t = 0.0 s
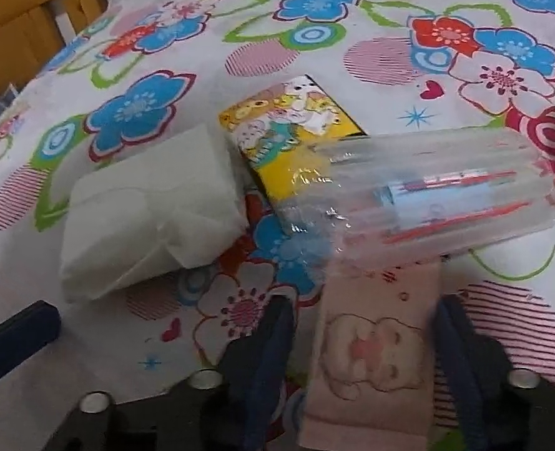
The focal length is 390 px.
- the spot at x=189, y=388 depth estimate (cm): 8.0
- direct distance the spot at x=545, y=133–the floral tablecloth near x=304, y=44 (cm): 17.4
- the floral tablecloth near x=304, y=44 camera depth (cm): 25.5
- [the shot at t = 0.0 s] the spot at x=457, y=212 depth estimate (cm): 11.9
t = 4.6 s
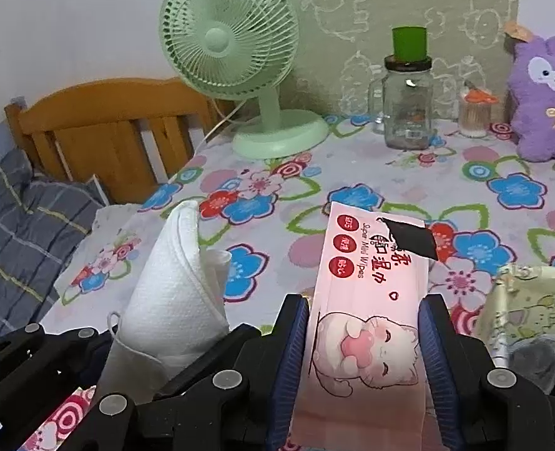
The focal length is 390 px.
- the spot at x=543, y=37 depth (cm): 47.8
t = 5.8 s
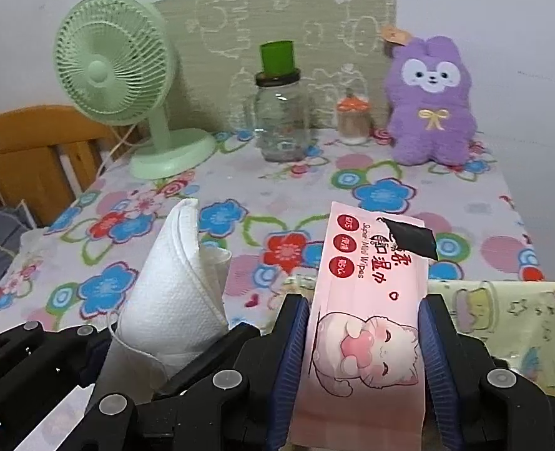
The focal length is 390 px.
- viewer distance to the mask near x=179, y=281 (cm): 11.9
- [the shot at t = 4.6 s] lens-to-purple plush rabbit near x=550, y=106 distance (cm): 43.9
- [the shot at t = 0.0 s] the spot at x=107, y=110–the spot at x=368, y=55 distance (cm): 19.1
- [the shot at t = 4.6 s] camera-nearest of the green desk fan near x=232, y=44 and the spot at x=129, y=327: spot at x=129, y=327
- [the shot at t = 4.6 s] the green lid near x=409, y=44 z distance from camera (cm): 48.0
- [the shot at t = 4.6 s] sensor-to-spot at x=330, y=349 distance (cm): 11.3
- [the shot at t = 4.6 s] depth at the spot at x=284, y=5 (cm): 44.9
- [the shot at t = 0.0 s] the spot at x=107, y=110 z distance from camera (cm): 25.8
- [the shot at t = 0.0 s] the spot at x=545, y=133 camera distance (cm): 16.3
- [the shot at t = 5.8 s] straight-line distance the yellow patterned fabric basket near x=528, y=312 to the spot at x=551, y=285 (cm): 2.6
